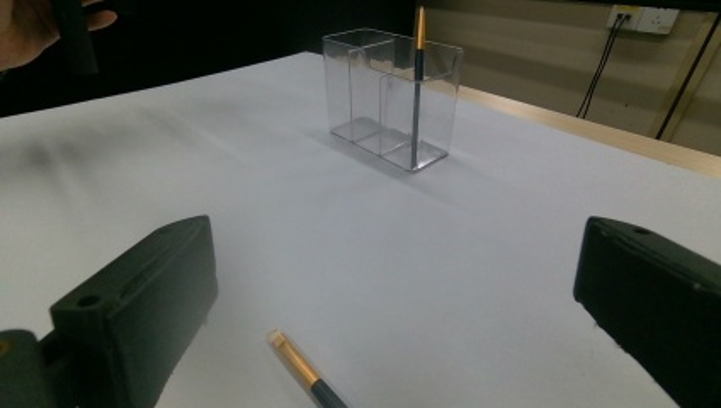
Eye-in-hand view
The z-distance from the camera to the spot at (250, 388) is 18 cm.
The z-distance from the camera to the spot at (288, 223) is 29 cm.
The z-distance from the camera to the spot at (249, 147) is 39 cm.
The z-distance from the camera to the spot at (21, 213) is 30 cm.
